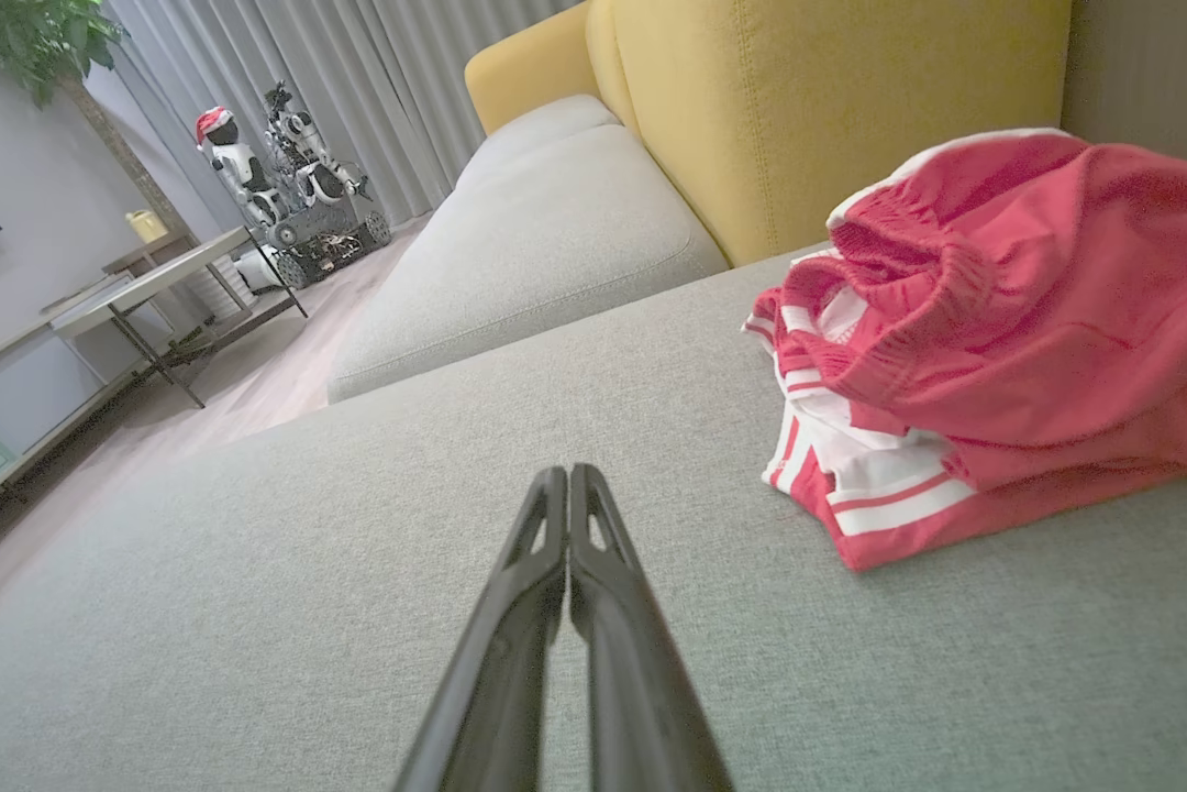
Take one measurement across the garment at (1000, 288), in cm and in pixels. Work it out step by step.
Real span ≈ 14.7 cm
Endpoints: (958, 139), (1063, 509)
Apparent span = √((1063 − 958)² + (509 − 139)²) = 385 px
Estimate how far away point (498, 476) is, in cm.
31.5
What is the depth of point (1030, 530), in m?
0.188
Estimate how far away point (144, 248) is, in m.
2.604
